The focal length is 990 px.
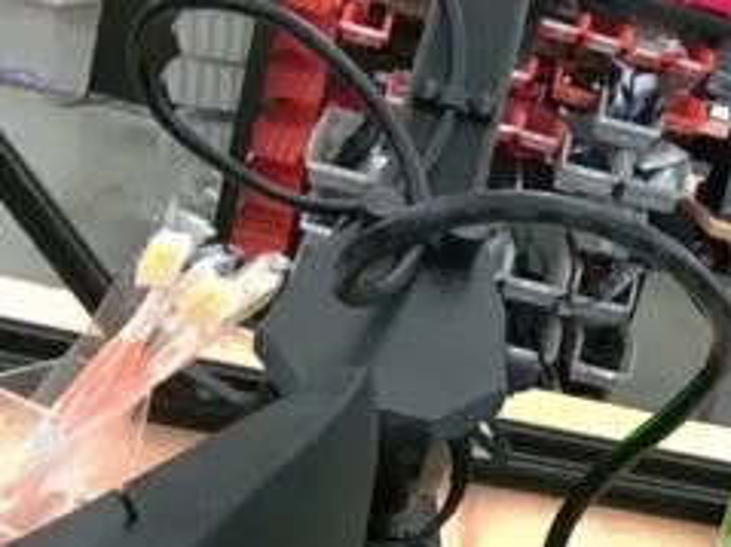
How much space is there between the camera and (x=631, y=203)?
2180 mm

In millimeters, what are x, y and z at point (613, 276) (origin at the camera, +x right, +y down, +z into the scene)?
(593, 8, 2293)

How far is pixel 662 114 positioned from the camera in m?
2.17

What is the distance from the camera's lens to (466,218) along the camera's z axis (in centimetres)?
26.2

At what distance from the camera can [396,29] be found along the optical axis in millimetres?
2230

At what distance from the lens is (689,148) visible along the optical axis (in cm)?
234.2

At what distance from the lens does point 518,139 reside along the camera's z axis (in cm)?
224.1

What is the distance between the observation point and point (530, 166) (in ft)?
7.54

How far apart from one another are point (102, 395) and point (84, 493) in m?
0.07

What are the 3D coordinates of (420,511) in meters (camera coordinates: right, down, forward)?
(0.018, 0.072, 0.304)

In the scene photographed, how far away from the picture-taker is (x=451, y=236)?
27.2 cm

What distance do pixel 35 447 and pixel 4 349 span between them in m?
0.26

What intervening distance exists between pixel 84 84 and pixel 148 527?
445.9 centimetres

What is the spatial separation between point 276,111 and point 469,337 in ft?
8.00

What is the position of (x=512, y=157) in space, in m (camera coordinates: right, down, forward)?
(0.347, -0.272, 2.277)

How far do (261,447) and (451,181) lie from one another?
30.4 centimetres

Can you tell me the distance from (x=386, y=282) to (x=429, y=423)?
40mm

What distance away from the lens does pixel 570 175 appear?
2.21 metres
